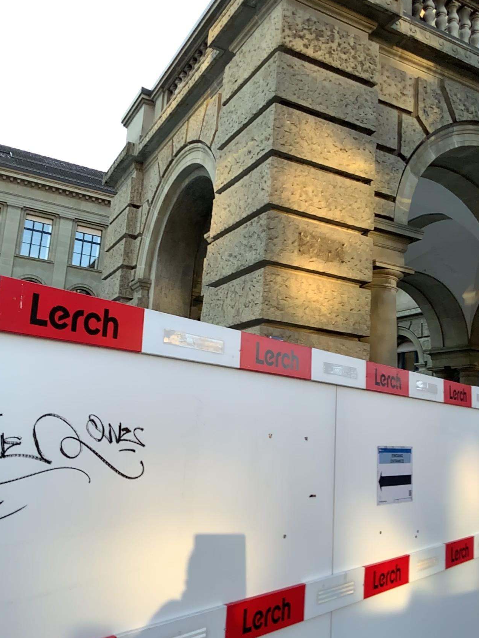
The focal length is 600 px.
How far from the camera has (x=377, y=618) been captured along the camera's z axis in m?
3.10

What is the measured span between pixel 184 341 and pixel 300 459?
874mm

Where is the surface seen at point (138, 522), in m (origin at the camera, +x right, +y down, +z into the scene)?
(-0.32, 0.65, 1.94)

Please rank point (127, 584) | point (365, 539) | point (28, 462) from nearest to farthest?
point (28, 462) < point (127, 584) < point (365, 539)

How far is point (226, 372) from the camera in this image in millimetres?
2297

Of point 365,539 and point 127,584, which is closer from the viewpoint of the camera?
point 127,584

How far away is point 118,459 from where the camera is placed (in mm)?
1896

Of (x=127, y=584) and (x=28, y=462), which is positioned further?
(x=127, y=584)

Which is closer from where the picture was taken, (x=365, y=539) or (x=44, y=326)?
(x=44, y=326)

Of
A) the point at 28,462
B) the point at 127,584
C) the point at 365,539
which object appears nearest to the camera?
the point at 28,462

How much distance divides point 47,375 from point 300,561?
1508mm

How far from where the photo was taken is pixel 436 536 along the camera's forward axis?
3.74 meters

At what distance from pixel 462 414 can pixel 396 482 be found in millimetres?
1031

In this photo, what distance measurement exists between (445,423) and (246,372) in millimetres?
2041

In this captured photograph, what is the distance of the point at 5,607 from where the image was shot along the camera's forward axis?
1.59 metres

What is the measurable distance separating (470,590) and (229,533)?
8.66 feet

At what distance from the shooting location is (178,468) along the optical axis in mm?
2094

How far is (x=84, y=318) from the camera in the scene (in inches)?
72.1

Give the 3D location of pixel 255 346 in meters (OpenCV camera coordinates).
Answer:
(0.06, 0.11, 2.44)

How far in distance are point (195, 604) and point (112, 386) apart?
0.85 m

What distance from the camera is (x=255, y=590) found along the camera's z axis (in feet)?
7.83

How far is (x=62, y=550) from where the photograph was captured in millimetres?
1724

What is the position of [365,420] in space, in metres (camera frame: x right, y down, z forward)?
(0.65, 0.53, 3.13)
